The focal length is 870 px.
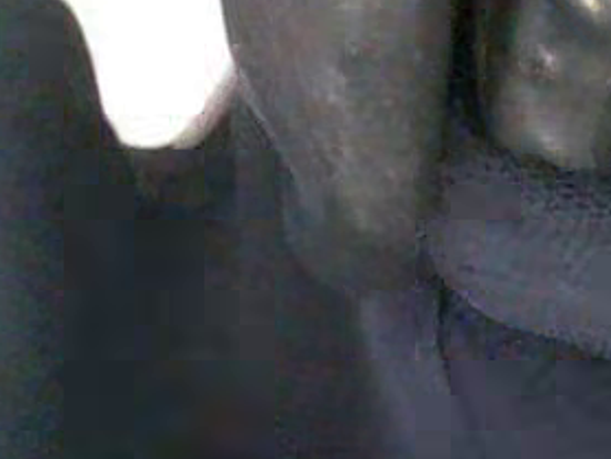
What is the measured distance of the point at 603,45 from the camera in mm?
58

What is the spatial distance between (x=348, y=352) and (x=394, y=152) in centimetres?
3.9

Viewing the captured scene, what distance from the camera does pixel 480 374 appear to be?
3.44 inches

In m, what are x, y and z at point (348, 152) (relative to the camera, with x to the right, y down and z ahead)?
(0.003, -0.005, 0.065)

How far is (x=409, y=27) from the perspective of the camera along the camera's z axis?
0.194ft

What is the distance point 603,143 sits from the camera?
2.53 inches

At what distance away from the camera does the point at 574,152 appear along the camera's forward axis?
6.4 centimetres

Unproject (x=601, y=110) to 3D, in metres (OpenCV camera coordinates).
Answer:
(0.021, -0.008, 0.062)

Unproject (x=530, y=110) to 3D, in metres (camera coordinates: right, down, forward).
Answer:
(0.016, -0.008, 0.061)

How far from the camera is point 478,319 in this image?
87 mm

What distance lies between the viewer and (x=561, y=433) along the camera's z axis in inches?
3.48

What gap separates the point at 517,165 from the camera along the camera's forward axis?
6.9 centimetres

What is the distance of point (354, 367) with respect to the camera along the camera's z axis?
9.7 cm

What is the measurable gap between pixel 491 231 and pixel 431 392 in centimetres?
2.7
